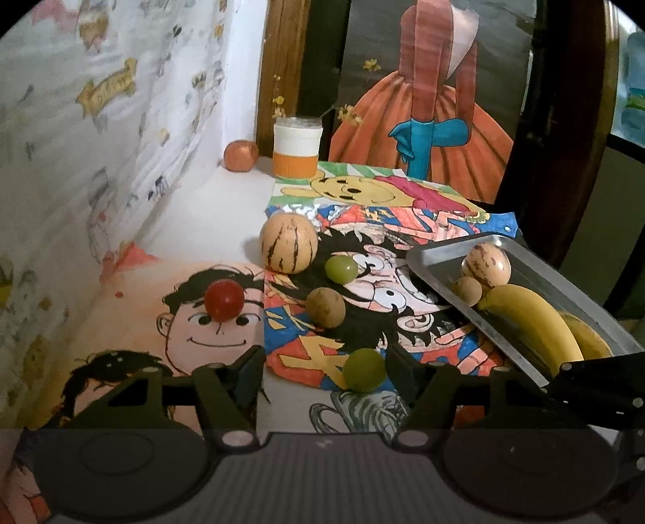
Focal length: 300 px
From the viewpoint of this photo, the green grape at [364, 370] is 6.4 inches away.
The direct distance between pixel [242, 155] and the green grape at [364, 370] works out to 17.7 inches.
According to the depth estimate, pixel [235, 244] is 11.7 inches from the camera.
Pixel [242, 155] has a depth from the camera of 18.9 inches.
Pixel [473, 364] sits 7.8 inches from the camera.
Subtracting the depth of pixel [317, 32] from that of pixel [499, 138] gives 7.7 inches.
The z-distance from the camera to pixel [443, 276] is 11.5 inches.
